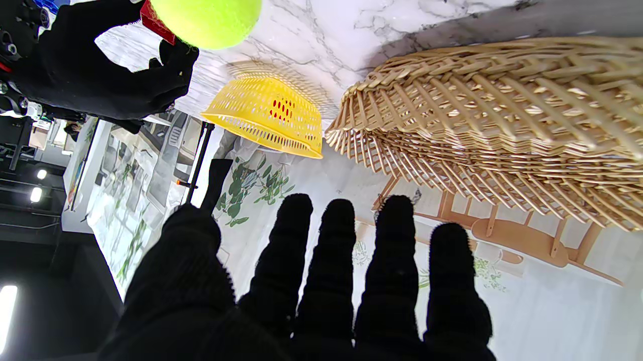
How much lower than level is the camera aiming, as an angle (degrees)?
6

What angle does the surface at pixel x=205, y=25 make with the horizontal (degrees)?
26

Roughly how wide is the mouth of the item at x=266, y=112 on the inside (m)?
0.163

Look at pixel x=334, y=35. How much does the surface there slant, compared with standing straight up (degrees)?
90

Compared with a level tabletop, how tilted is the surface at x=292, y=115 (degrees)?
72

